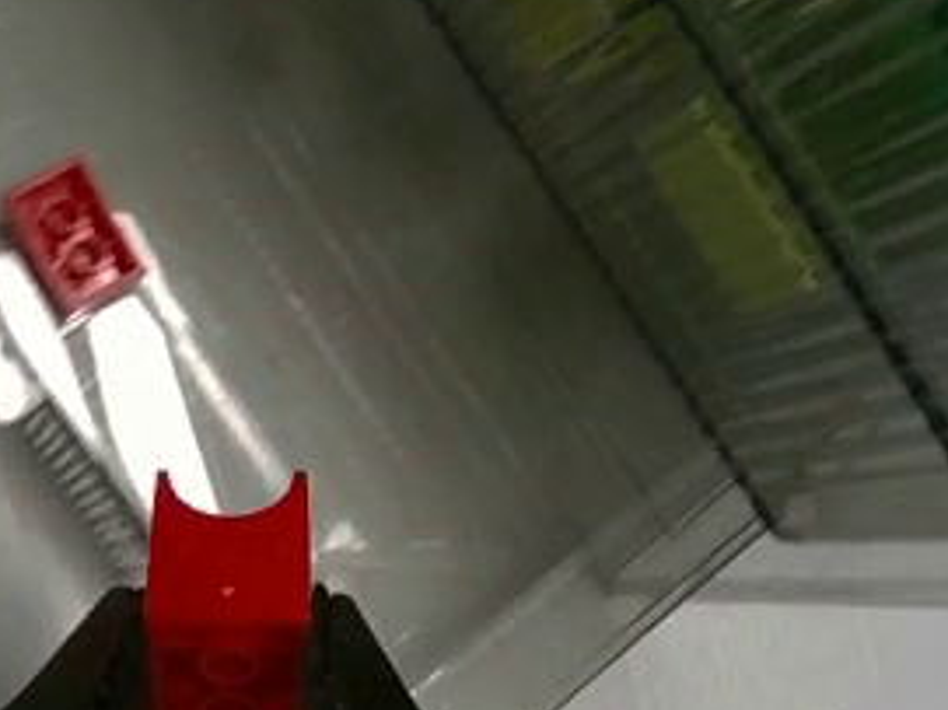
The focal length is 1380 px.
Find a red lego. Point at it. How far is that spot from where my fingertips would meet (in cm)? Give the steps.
Where the fingertips would meet: pixel (233, 625), depth: about 14.9 cm
Red lego: pixel (232, 575), depth: about 13.4 cm
Ahead = object depth - fingertip depth = 13.4 - 14.9 = -1.5 cm
Right of the fingertips: about 0.1 cm
Down from the fingertips: about -0.7 cm
Total distance = sqrt(ahead^2 + right^2 + down^2) = sqrt((-1.5)^2 + 0.1^2 + (-0.7)^2) = 1.7 cm
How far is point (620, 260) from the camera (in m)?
0.215
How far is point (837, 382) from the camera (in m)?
0.188
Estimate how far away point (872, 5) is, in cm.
14.3
